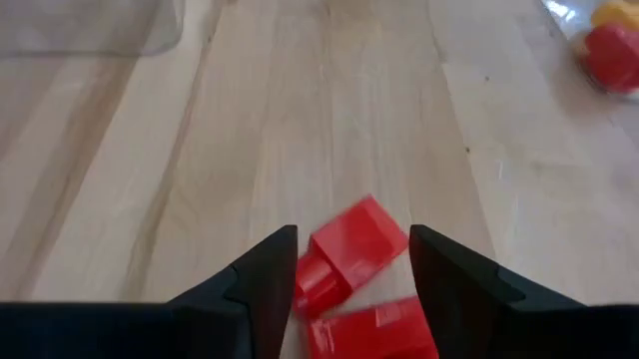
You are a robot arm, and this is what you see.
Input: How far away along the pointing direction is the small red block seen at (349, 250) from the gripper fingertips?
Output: Looks like 2.8 centimetres.
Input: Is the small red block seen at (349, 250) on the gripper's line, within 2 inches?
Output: yes
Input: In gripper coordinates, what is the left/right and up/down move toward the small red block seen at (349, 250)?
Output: The gripper should go 0.2 centimetres to the right and 2.4 centimetres down.
